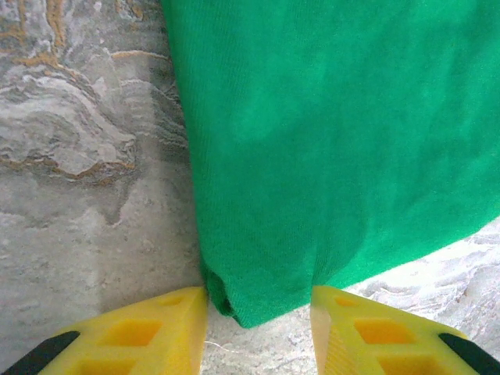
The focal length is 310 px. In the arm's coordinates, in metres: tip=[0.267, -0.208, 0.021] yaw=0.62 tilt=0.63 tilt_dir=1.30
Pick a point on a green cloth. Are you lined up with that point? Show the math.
Green cloth: at (342, 117)
Spot straight below the gripper: (258, 303)
Gap right in the image ≈ 0.031 m
Gap up in the image ≈ 0.058 m
Image right, in the arm's axes = (cos(yaw), sin(yaw)) = (cos(0.62), sin(0.62)) = (0.814, 0.581)
Image up, in the arm's axes = (-sin(yaw), cos(yaw)) = (-0.581, 0.814)
Move = gap right * image right + gap up * image up = 0.031 * (0.814, 0.581) + 0.058 * (-0.581, 0.814) = (-0.008, 0.065) m
New position = tip + move = (0.267, -0.208) + (-0.008, 0.065) = (0.259, -0.143) m
Distance to move = sqrt((-0.008)^2 + 0.065^2) = 0.065 m
Lined up (within 0.02 m)? 0.065 >= 0.02, so no
